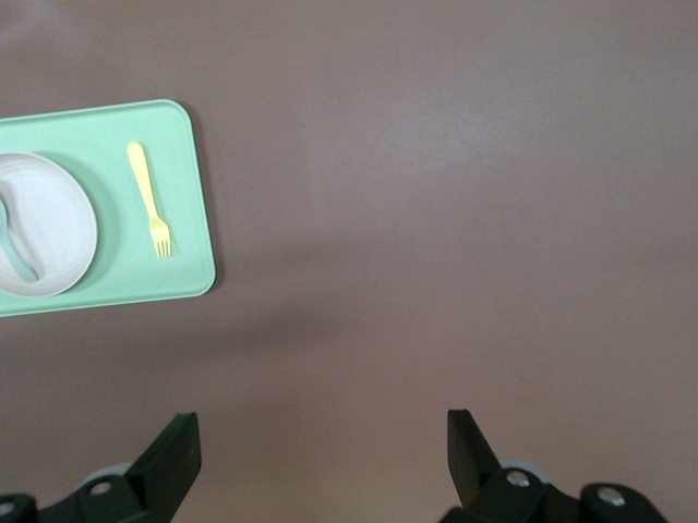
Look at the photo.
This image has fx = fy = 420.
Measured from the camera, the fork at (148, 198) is 23 inches away.
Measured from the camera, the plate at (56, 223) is 23 inches away.
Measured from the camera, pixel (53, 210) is 23 inches away.
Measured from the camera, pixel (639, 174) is 22 inches away.
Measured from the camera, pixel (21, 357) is 25 inches away.
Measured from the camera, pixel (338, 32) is 21 inches away.
